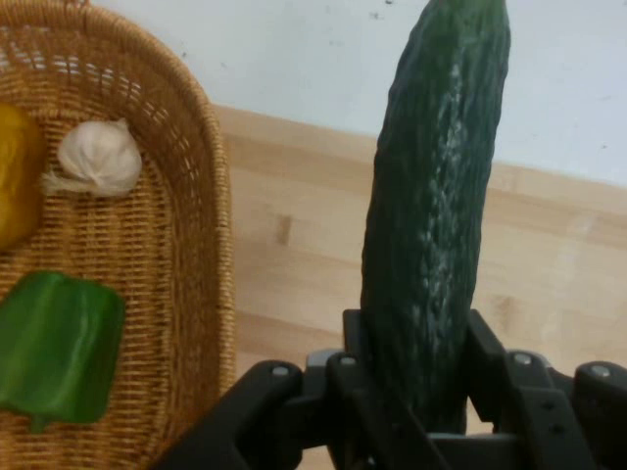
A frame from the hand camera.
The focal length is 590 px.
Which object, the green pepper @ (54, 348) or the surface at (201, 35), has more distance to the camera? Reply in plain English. Ranking the green pepper @ (54, 348) and the surface at (201, 35) by depth, the farther comes out as the surface at (201, 35).
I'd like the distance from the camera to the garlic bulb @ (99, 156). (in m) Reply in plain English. The garlic bulb @ (99, 156) has a depth from the camera of 0.363 meters.
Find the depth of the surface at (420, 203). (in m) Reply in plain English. The depth of the surface at (420, 203) is 0.152 meters.
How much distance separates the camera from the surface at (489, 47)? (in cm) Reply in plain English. The camera sees the surface at (489, 47) at a depth of 15.8 centimeters.
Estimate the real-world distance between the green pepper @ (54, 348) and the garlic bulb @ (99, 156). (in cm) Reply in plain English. The garlic bulb @ (99, 156) lies at a distance from the green pepper @ (54, 348) of about 11.7 centimeters.
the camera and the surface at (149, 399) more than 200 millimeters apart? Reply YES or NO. YES
